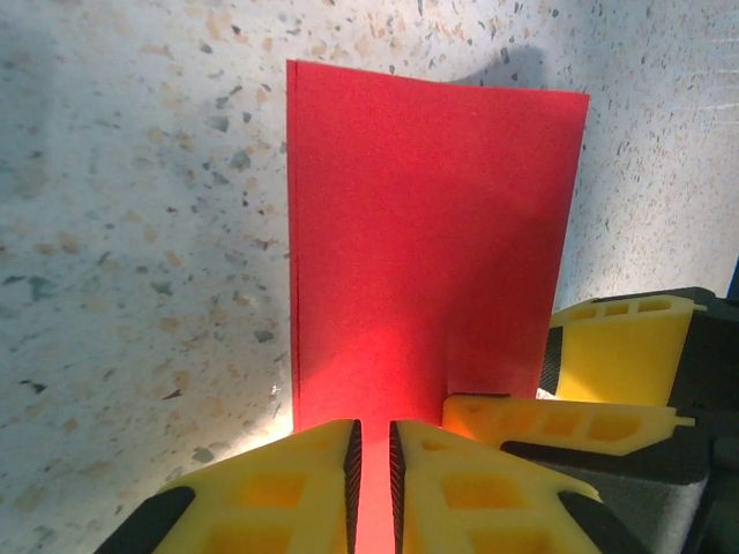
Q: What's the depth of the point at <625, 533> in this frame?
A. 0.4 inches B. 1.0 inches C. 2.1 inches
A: C. 2.1 inches
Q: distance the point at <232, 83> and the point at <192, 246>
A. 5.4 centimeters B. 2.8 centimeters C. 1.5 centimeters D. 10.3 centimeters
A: B. 2.8 centimeters
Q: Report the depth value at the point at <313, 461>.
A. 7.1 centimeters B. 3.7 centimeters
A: A. 7.1 centimeters
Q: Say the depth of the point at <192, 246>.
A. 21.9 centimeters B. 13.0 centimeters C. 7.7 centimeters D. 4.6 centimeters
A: C. 7.7 centimeters
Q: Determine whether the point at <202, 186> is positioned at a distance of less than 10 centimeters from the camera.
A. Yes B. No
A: A. Yes
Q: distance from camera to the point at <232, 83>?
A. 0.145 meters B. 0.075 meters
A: B. 0.075 meters
